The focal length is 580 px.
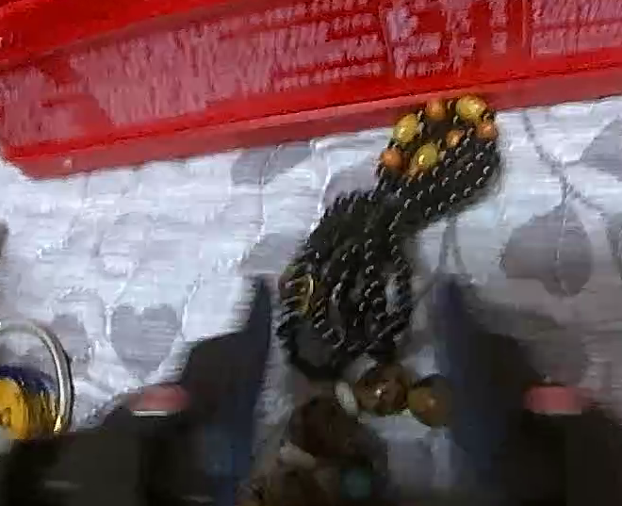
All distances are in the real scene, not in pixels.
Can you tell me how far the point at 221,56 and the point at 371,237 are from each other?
57 mm

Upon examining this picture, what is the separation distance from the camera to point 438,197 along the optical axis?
137 mm

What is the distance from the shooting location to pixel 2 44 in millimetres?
130

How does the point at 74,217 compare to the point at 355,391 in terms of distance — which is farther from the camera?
the point at 74,217

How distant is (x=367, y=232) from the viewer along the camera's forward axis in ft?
0.438

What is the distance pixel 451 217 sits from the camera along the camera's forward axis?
14.3 centimetres

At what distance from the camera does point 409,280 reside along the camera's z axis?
0.133m

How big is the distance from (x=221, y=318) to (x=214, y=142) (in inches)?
2.06

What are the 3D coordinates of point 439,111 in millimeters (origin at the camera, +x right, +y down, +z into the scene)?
(33, -36, 142)

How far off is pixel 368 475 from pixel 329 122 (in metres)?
0.092

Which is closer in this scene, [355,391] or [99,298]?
[355,391]

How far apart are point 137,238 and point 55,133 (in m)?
0.042

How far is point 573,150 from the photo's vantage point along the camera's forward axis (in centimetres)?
14.1

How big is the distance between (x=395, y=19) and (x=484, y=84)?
33mm

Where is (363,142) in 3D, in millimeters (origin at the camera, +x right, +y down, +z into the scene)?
(15, -31, 160)

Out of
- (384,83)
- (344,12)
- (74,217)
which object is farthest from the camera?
(74,217)

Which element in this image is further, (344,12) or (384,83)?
(384,83)

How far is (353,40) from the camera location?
12.9 centimetres

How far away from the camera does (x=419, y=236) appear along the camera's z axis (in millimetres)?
143

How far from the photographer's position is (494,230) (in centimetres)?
13.8

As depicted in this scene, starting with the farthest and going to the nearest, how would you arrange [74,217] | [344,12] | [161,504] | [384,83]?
1. [74,217]
2. [384,83]
3. [344,12]
4. [161,504]

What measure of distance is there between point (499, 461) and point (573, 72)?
0.105 meters

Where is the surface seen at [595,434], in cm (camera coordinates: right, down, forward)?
(3.8, 2.7, 7.1)
